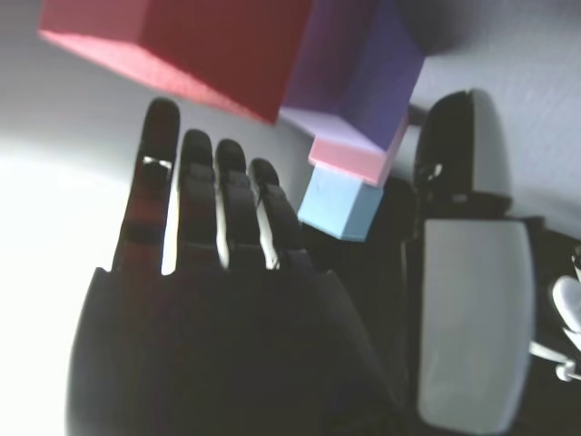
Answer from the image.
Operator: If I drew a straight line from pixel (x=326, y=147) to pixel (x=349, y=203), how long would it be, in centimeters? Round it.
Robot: 5 cm
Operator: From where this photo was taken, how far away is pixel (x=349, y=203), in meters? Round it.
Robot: 0.24 m
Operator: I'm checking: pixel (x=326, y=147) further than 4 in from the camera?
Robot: Yes
